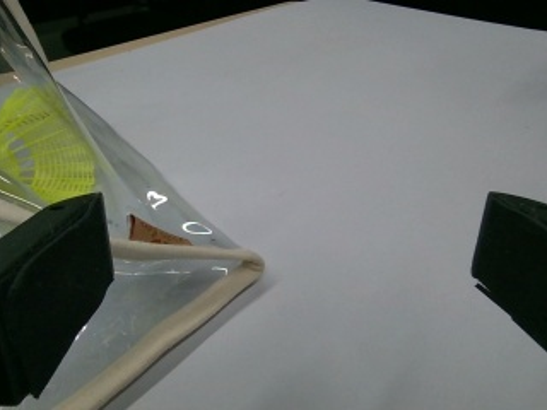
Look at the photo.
What's the z-distance of the spot at pixel (402, 23) from the camera? Answer in mm. Roughly is fine. Tell me briefly.
Answer: That's 506 mm.
Is the spot at pixel (388, 158) less than 170 mm from the camera?
Answer: No.
Based on this photo, what's the distance between the spot at pixel (255, 226) and the spot at pixel (438, 207)? Answer in mm. Roughly is fine. Tell me briefly.
Answer: 105 mm or so.
which of the spot at pixel (291, 205) and the spot at pixel (205, 65) does the camera see from farther away
Tell me briefly.
Answer: It's the spot at pixel (205, 65).
depth from camera for the spot at pixel (438, 207)
Answer in mm. Roughly is fine. Tell me briefly.
Answer: 212 mm.
